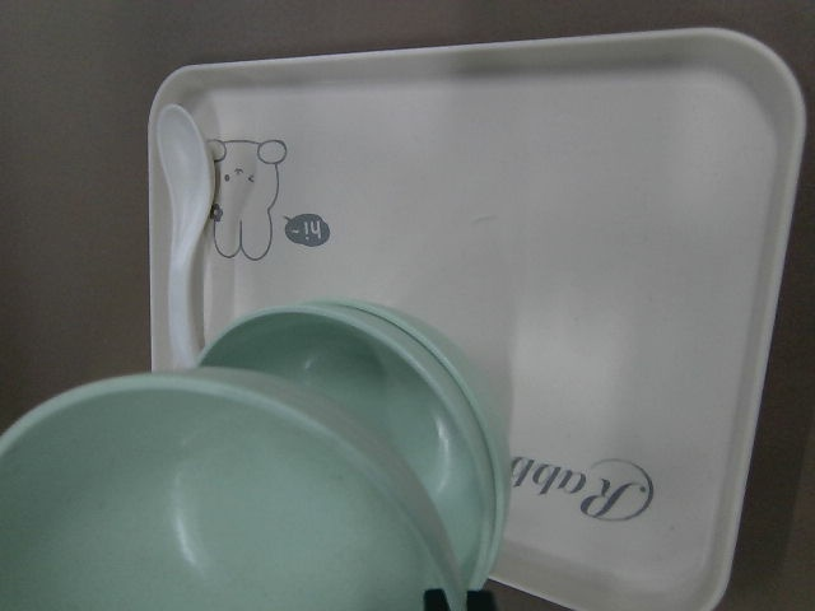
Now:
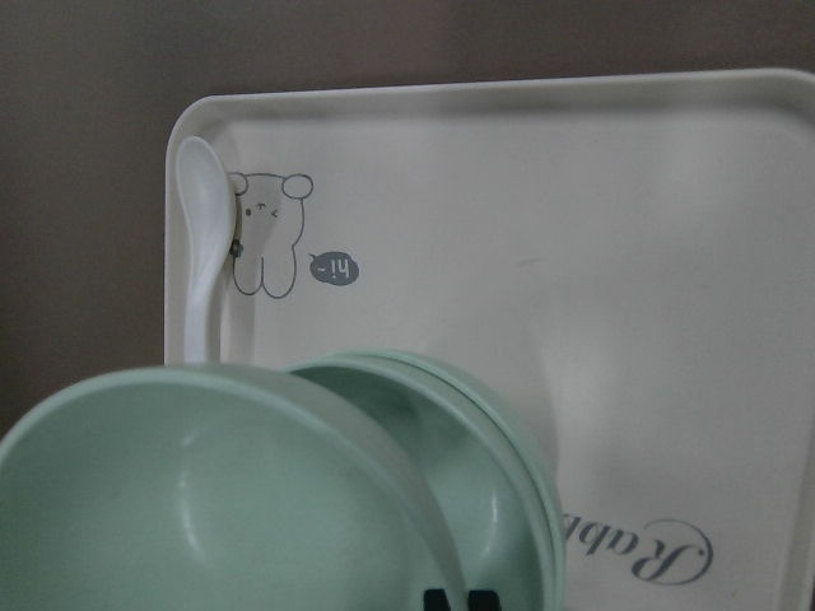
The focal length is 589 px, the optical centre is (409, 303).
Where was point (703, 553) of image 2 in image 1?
[645, 489]
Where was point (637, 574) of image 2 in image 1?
[585, 511]
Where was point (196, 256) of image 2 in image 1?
[178, 220]
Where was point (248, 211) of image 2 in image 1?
[227, 177]
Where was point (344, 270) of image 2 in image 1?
[316, 231]
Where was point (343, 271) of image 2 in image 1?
[315, 233]
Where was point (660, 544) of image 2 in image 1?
[606, 482]
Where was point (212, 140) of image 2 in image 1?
[191, 108]
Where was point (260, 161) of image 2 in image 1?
[237, 127]
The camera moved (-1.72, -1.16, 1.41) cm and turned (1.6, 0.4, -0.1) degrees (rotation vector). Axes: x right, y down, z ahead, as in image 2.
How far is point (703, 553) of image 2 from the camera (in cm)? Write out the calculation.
In image 1: (645, 489)
Lens distortion: small
Corrected for the turn = (645, 489) rotated by (-1.6, -0.4, 0.1) degrees = (642, 507)
Shift in x = 642 - 703 = -61 px
Pixels from centre = 642 - 409 = 233 px
Depth = (focal length · move right - pixels from centre · move ahead) / shift = (589 · (-1.72) - 233 · 1.41) / (-61) = (-1013.08 - 328.53) / (-61) = -1341.61 / (-61) = 22.0 cm
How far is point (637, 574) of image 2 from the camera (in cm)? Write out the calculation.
In image 1: (585, 511)
Lens distortion: small
Corrected for the turn = (585, 511) rotated by (-1.6, -0.4, 0.1) degrees = (582, 530)
Shift in x = 582 - 637 = -55 px
Pixels from centre = 582 - 409 = 173 px
Depth = (focal length · move right - pixels from centre · move ahead) / shift = (589 · (-1.72) - 173 · 1.41) / (-55) = (-1013.08 - 243.93) / (-55) = -1257.01 / (-55) = 22.9 cm
